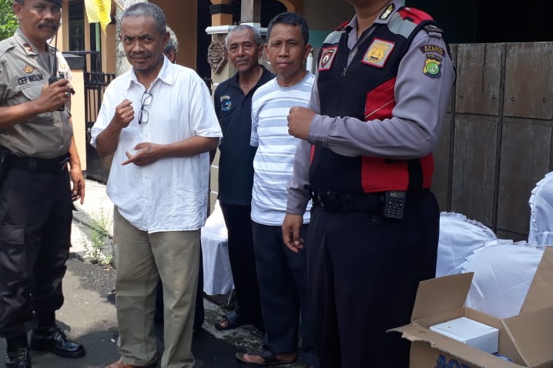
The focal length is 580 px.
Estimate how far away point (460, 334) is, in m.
2.102
